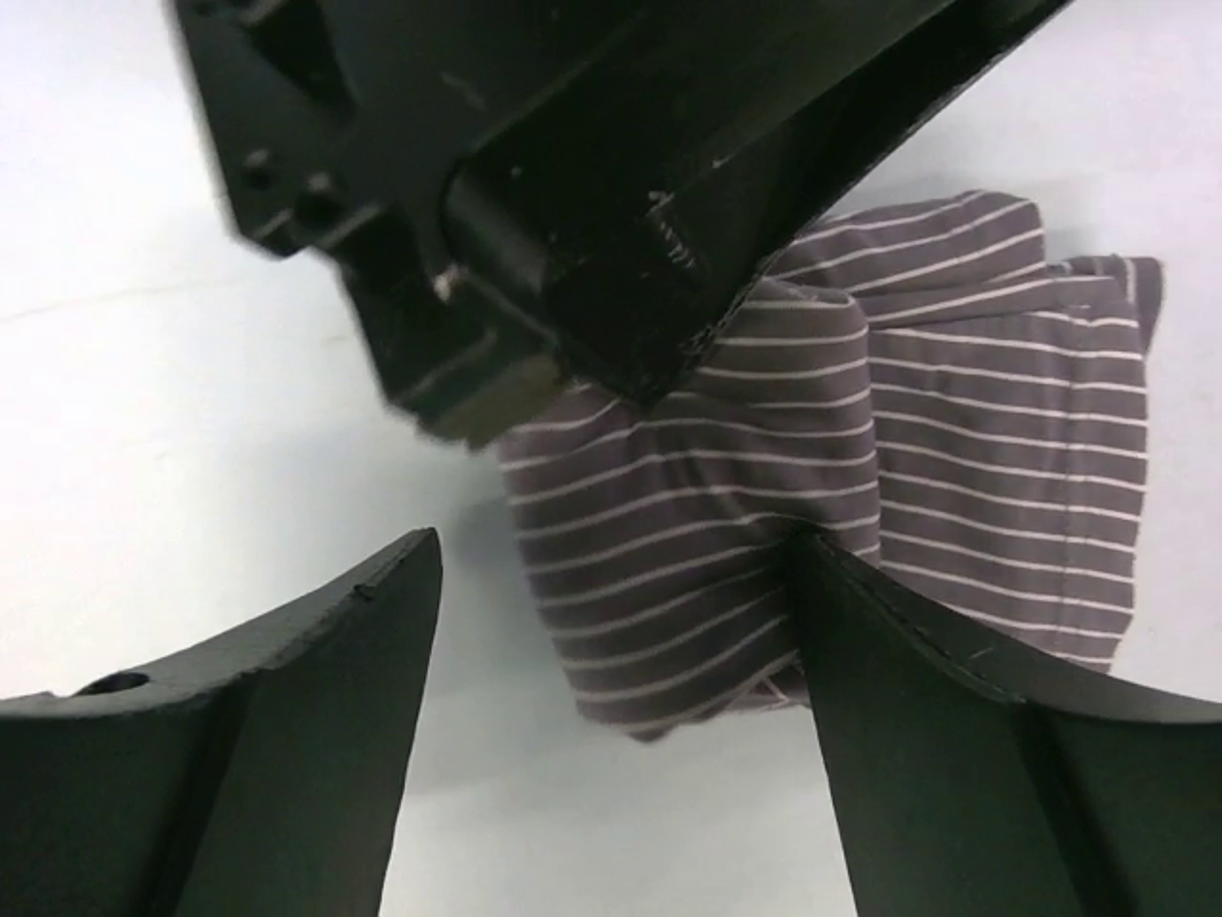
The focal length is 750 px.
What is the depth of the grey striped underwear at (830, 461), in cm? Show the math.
Actual size ~ 14.3 cm
Opposite edges: (511, 510), (1144, 414)
Size in the image = sqrt((1144 - 511)**2 + (510 - 414)**2) = 640 px
Distance from the camera = focal length * actual size / size in the image = 750 * 14.3 / 640 = 16.8 cm
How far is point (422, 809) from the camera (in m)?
0.173
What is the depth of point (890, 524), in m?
0.168
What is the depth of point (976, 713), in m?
0.071
